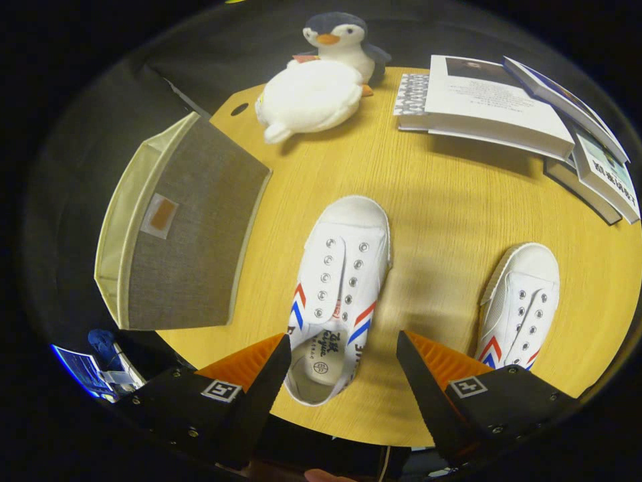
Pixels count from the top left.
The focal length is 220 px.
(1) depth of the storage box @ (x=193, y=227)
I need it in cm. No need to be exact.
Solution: The storage box @ (x=193, y=227) sits about 22 cm away.
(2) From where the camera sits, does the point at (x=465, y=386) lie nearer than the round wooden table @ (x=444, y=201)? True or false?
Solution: True.
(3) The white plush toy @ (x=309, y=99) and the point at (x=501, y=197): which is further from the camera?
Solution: That's the white plush toy @ (x=309, y=99).
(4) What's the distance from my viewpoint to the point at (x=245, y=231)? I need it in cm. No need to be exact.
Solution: The camera is 30 cm from the point at (x=245, y=231).
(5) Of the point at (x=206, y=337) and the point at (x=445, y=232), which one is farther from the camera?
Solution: The point at (x=206, y=337).
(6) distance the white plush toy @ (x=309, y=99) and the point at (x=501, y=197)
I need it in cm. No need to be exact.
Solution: 28 cm
